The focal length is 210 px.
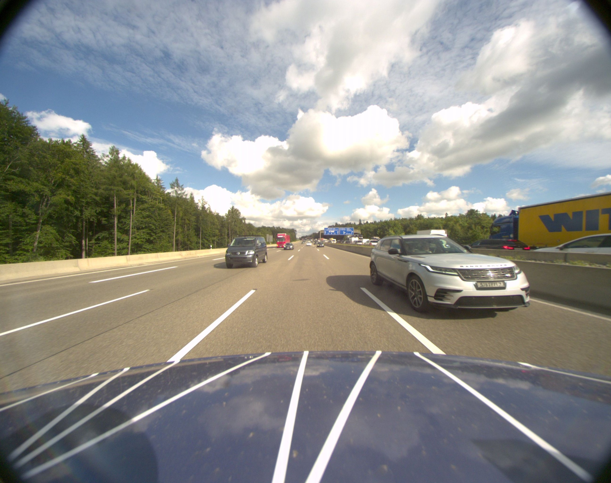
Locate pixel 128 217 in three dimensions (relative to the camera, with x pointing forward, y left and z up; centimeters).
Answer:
(5474, 4555, 663)

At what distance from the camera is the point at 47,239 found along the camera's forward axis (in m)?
32.1

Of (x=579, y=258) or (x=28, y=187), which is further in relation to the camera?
(x=28, y=187)

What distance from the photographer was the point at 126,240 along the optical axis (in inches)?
1967

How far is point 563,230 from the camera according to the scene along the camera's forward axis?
13713 mm

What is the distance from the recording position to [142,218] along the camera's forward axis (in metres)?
53.5

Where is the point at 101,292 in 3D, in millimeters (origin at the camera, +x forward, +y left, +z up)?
(7883, 7523, -1792)

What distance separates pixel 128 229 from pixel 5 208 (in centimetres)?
2061

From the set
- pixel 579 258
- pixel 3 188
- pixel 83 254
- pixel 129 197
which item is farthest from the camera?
pixel 83 254

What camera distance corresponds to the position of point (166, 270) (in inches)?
565

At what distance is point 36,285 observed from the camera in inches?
388

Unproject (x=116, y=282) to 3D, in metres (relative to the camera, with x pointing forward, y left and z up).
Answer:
(10.10, 8.95, -1.79)

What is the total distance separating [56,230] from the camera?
110 ft

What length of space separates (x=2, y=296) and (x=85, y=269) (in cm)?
690

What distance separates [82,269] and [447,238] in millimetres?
36675

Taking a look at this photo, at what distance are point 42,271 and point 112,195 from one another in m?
45.3

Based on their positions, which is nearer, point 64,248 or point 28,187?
point 28,187

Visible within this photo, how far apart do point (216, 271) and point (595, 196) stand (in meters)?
22.4

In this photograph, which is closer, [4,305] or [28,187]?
[4,305]

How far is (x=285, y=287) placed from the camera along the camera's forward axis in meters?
8.04

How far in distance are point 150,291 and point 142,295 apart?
689 millimetres

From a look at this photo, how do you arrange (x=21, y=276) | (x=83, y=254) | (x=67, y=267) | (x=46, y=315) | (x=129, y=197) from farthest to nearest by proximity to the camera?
(x=83, y=254)
(x=129, y=197)
(x=67, y=267)
(x=21, y=276)
(x=46, y=315)

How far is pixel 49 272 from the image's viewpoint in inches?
466
